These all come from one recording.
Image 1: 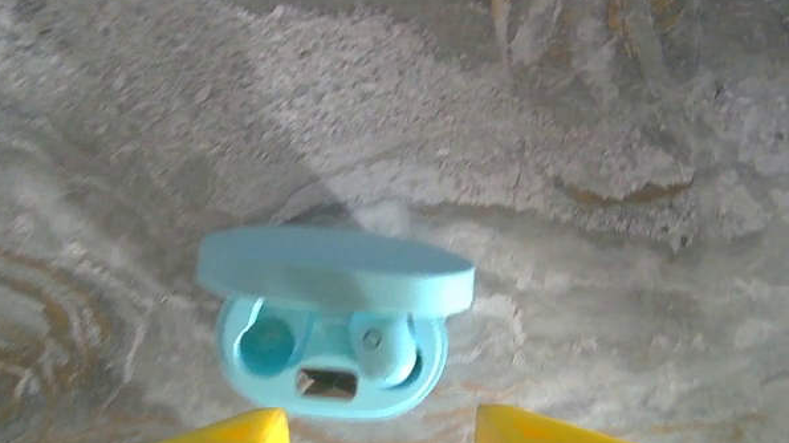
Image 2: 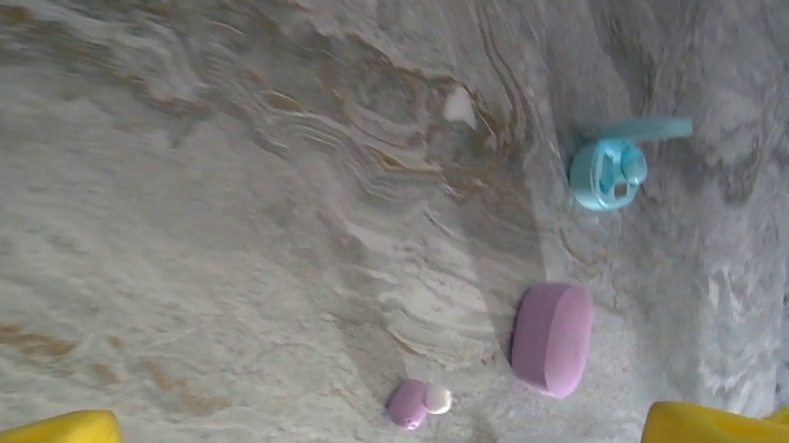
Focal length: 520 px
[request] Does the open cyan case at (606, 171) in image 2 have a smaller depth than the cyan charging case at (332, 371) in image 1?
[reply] No
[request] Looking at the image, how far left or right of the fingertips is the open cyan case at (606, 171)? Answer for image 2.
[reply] Right by 0.133 m
